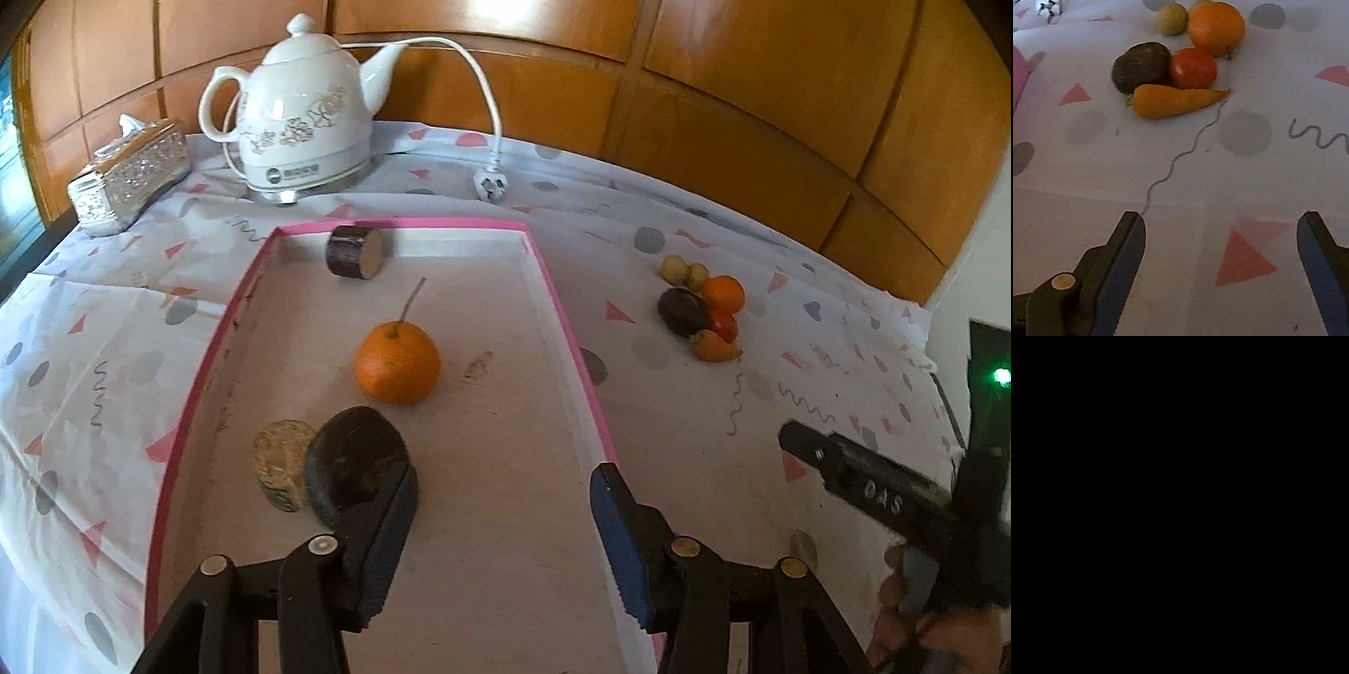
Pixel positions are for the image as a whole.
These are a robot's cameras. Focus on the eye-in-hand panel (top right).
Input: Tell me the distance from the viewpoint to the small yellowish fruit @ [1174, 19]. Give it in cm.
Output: 24.7 cm
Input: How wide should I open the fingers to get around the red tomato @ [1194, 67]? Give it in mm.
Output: 30 mm
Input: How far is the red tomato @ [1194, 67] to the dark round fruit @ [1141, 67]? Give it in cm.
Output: 3.6 cm
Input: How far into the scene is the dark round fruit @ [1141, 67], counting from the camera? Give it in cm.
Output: 20.6 cm
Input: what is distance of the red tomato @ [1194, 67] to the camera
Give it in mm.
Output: 200 mm
